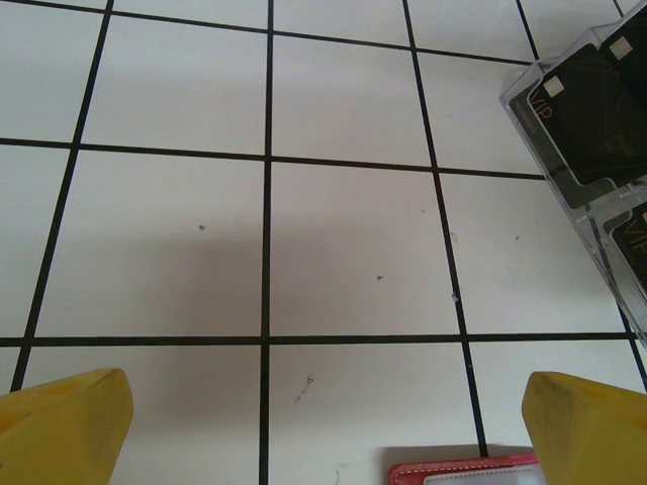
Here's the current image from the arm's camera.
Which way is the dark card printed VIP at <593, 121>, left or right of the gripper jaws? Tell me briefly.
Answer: Going by the photo, right.
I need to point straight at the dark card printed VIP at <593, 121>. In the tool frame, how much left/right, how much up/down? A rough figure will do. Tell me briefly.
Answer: Go 0.16 metres right and 0.03 metres up.
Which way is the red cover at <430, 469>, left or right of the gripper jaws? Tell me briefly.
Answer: Going by the photo, right.
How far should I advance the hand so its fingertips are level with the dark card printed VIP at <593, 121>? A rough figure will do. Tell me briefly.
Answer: 0.17 metres forward.
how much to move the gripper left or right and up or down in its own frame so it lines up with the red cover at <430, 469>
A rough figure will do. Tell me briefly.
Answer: Move 0.05 metres right and 0.09 metres down.
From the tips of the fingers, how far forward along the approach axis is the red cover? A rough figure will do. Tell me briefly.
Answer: Something like 0.04 metres.
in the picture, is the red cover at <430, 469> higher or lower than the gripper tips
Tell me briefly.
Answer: In the picture, the red cover at <430, 469> appears lower than the gripper tips.
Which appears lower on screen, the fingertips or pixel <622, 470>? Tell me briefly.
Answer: Pixel <622, 470> is lower in the image.
